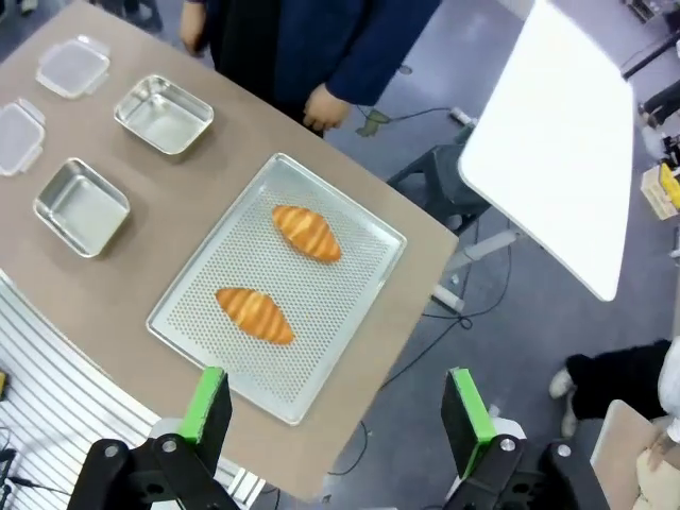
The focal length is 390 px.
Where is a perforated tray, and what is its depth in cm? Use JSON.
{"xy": [352, 227], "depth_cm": 72.9}
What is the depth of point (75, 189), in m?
0.603
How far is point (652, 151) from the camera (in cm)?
261.5
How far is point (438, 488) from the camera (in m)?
1.507
